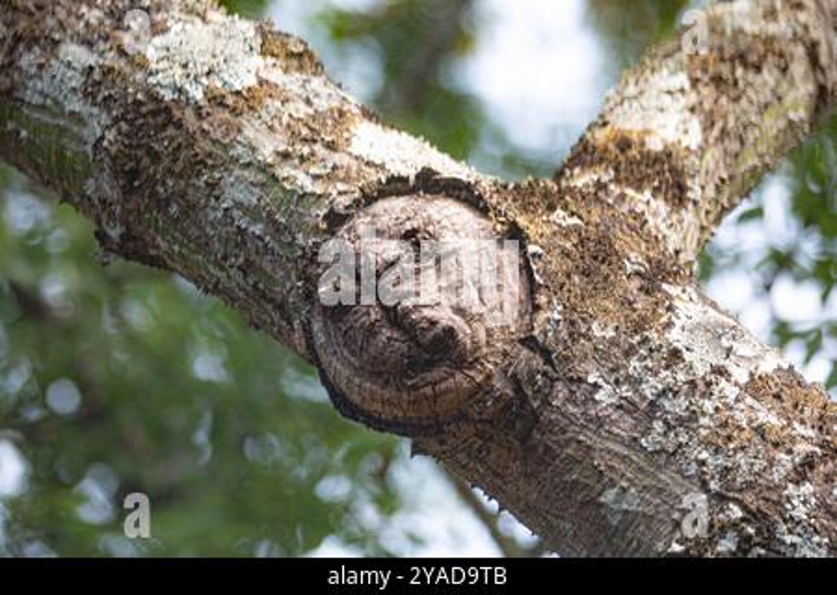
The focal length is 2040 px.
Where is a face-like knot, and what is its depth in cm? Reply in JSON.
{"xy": [415, 311], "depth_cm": 105.6}
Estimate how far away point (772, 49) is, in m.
1.36
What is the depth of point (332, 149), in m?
1.16
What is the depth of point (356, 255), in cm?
108.1
